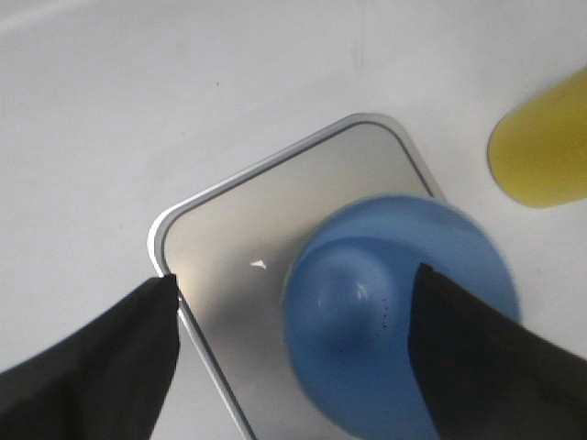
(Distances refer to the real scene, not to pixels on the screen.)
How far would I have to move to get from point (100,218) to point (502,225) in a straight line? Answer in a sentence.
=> The segment joining point (100,218) and point (502,225) has a length of 225 mm.
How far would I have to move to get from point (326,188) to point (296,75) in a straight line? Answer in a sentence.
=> The segment joining point (326,188) and point (296,75) has a length of 83 mm.
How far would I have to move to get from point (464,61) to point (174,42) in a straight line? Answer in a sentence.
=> The segment joining point (464,61) and point (174,42) has a length of 175 mm.
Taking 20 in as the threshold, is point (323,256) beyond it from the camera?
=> no
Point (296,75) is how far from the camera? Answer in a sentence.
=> In camera coordinates, point (296,75) has a depth of 265 mm.
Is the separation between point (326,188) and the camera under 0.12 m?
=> no
